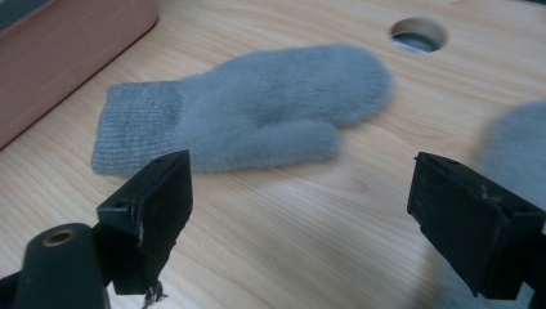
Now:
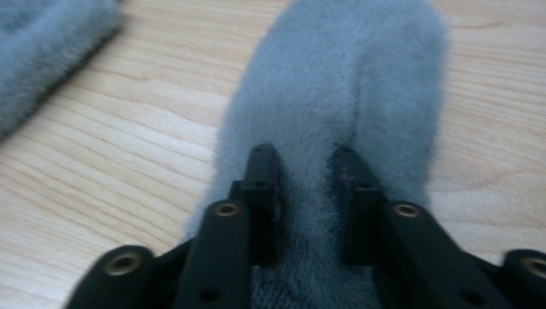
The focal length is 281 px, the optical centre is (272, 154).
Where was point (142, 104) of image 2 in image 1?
out of view
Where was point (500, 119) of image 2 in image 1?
out of view
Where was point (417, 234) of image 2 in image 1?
on the gripper
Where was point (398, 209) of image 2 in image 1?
on the gripper
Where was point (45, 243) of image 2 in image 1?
out of view
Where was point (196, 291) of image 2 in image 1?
on the gripper
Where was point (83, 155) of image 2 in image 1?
out of view
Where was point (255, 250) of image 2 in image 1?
on the gripper
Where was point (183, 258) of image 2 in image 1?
on the gripper
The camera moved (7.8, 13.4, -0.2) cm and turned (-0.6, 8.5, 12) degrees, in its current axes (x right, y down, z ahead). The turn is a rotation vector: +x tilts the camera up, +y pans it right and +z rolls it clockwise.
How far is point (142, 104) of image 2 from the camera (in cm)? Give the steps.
Same point in image 1: out of view, so can't triangulate
Depth ≈ 15.5 cm
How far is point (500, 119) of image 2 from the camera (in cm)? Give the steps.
Same point in image 1: out of view, so can't triangulate
Depth ≈ 13.4 cm
